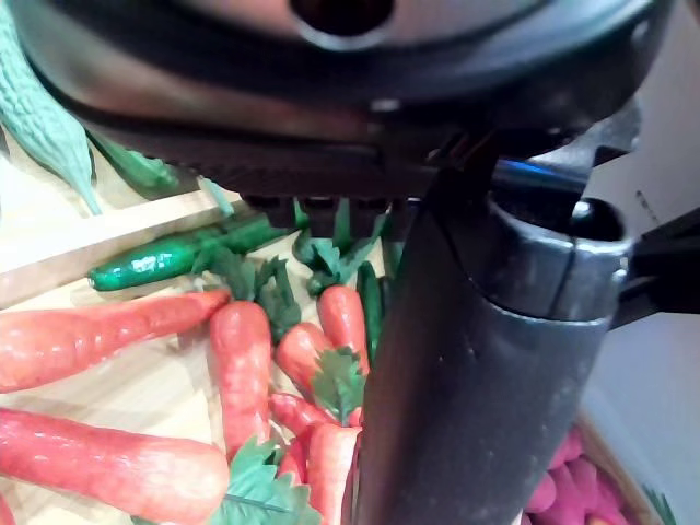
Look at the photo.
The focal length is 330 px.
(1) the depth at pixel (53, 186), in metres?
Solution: 0.220 m
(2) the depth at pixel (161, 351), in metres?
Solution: 0.234 m
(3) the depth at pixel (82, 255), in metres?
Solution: 0.198 m
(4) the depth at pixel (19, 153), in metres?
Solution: 0.208 m
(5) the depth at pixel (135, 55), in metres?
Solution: 0.039 m
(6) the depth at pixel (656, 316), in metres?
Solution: 0.548 m
